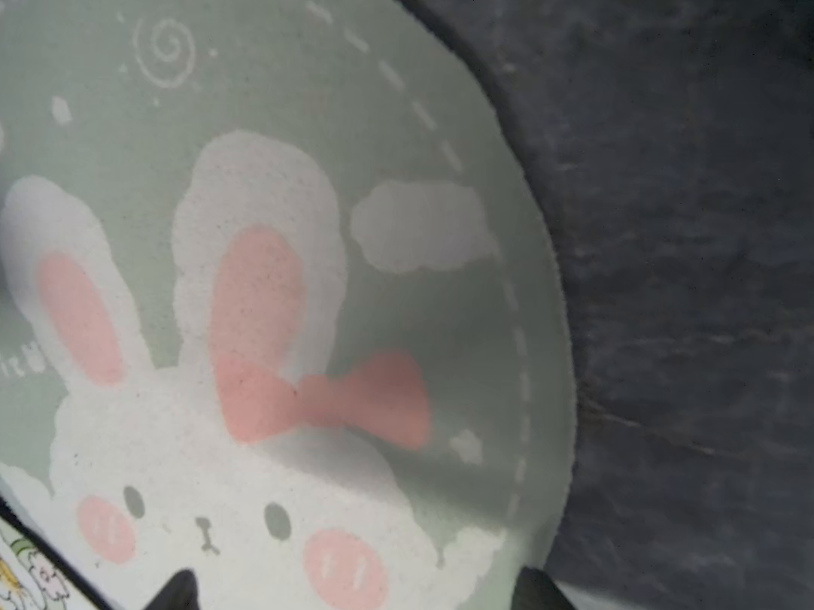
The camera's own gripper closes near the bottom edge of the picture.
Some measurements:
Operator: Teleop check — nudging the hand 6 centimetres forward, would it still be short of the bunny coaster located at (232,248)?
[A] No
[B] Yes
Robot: A
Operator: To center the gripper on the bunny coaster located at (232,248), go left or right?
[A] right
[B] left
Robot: B
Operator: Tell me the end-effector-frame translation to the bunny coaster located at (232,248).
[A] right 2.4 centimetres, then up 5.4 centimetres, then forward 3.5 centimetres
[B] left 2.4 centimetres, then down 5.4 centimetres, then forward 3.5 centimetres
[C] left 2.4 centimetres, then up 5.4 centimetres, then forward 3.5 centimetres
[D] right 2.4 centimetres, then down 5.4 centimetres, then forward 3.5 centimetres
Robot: C
